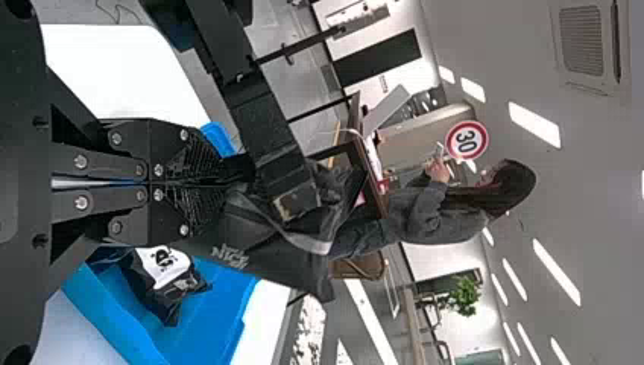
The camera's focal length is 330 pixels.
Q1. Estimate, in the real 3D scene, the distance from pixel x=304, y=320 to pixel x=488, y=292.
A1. Approximately 21.2 ft.

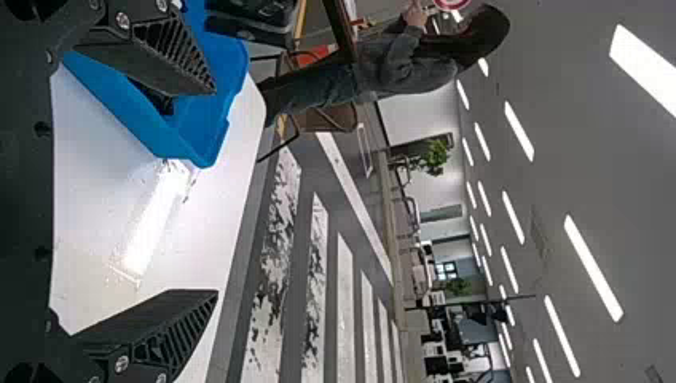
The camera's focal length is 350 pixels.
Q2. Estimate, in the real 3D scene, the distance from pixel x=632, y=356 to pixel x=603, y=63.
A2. Approximately 9.3 ft.

